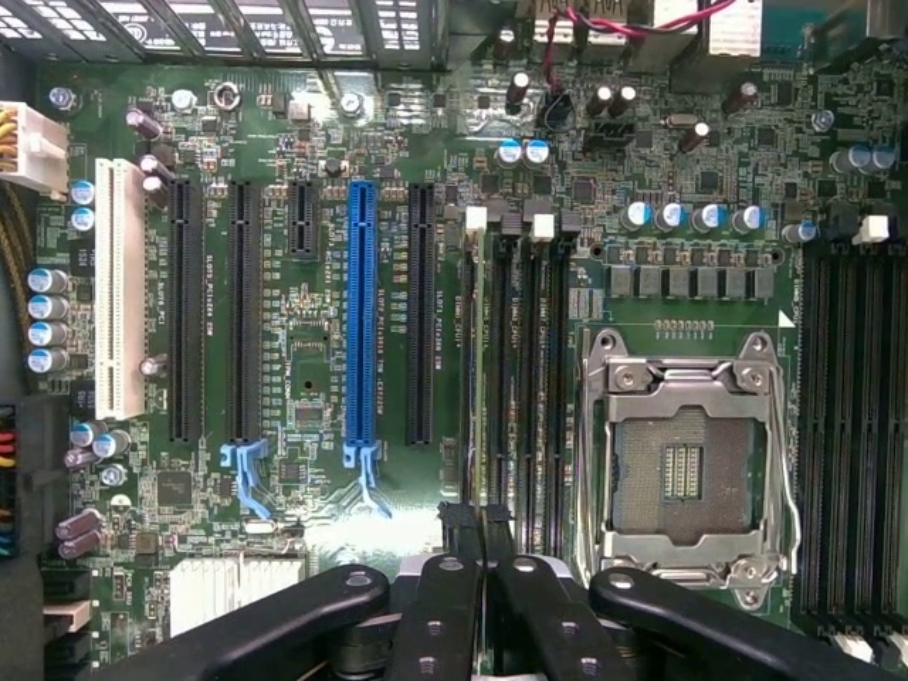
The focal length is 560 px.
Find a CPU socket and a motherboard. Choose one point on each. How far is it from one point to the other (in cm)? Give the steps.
CPU socket: at (683, 467), depth: about 20.2 cm
Motherboard: at (358, 304), depth: about 19.4 cm
Offset across the image: about 13.0 cm
Depth offset = 20.2 - 19.4 = 0.8 cm
Distance = sqrt(offset across the image^2 + depth offset^2) = sqrt(13.0^2 + 0.8^2) = 13.0 cm
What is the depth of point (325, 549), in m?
0.202
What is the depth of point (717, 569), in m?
0.202
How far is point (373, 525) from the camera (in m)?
0.202
